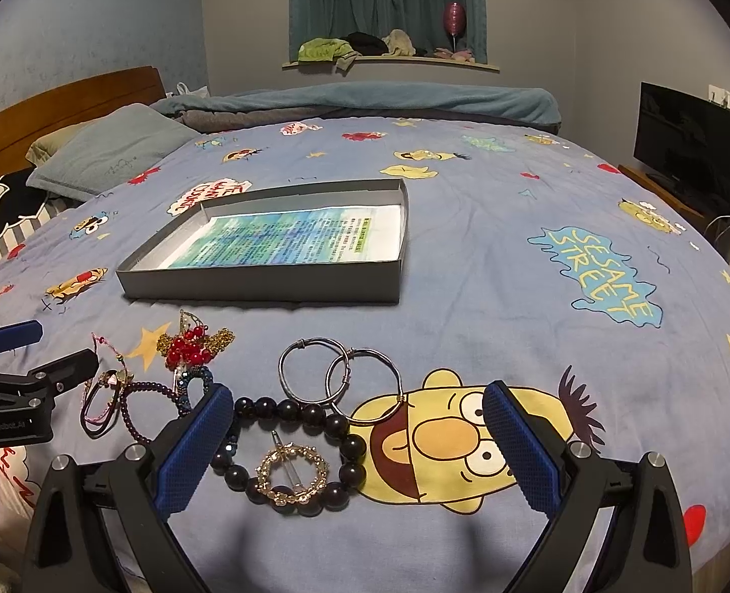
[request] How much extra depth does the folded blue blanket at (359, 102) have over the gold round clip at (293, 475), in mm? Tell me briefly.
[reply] Estimated 920mm.
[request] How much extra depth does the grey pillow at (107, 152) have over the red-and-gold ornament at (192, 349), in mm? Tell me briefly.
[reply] Estimated 477mm.
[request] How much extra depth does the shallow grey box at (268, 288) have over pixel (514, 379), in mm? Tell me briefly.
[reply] Estimated 60mm.
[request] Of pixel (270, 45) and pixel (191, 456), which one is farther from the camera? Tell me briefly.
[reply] Pixel (270, 45) is further.
